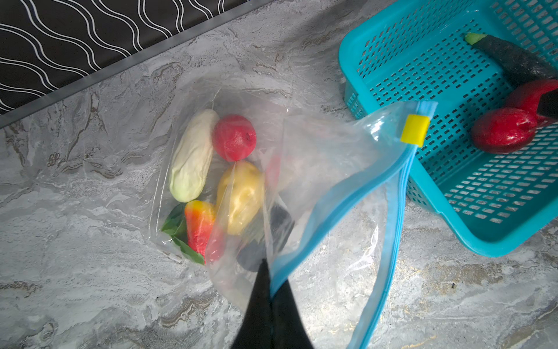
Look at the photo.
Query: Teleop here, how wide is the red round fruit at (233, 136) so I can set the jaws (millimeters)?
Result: 60
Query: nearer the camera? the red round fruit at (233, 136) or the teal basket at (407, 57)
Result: red round fruit
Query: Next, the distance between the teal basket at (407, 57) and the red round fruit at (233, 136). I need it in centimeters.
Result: 31
